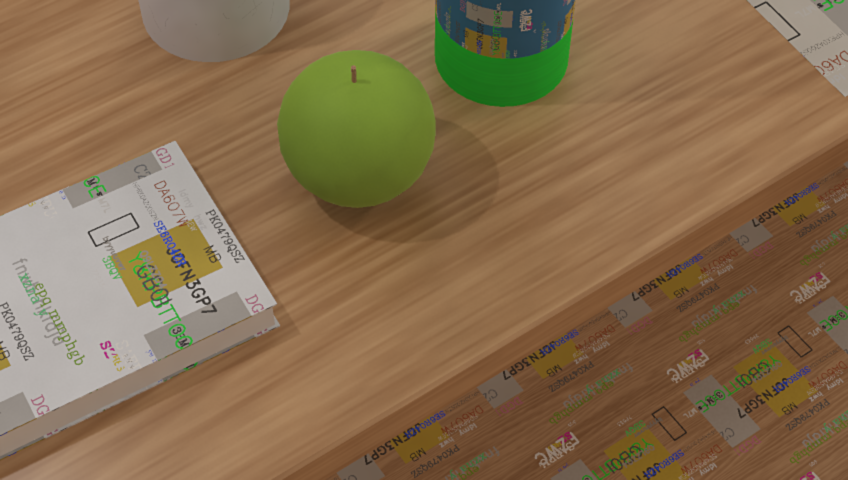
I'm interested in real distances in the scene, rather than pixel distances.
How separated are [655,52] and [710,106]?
4.8 cm

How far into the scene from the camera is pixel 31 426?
28.01 inches

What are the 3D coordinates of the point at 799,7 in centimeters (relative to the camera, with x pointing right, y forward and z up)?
(21.8, 88.4, 13.5)

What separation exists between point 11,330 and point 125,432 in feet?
0.24

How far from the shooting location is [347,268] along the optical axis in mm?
779

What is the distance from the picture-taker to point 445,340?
0.76 meters

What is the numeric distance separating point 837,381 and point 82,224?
2.971 ft

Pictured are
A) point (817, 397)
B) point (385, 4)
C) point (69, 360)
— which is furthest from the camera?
point (817, 397)

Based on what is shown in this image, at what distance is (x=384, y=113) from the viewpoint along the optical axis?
74.7 cm

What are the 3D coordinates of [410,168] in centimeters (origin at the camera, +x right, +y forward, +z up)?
(-0.7, 76.3, 3.6)

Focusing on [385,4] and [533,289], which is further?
[385,4]

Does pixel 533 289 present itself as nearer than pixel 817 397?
Yes

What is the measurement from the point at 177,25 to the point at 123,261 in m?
0.15

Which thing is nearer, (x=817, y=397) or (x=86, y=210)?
(x=86, y=210)

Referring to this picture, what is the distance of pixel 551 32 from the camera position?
80.3cm

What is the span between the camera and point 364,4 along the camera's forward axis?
885mm

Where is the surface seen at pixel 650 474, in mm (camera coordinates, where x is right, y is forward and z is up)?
(209, 1401, -216)

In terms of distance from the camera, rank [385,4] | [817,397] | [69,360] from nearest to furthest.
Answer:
1. [69,360]
2. [385,4]
3. [817,397]

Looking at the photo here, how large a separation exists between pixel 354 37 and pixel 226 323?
21.4cm

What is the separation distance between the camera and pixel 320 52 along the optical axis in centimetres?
86.3

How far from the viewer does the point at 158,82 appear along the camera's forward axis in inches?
33.46

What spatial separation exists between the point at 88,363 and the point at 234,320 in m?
0.07

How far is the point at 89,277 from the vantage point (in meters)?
0.75
